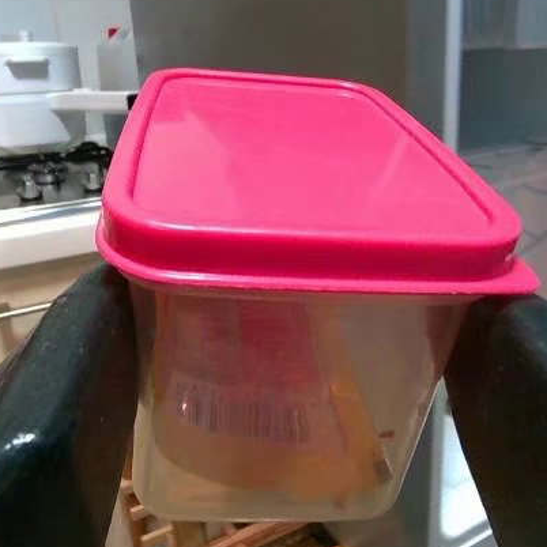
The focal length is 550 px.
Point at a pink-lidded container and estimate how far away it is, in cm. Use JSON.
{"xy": [304, 244], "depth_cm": 7.2}
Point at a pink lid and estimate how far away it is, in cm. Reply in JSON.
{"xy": [249, 181], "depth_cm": 8.8}
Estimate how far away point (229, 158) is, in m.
0.101
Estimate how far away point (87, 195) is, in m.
0.728
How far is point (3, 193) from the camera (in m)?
0.802
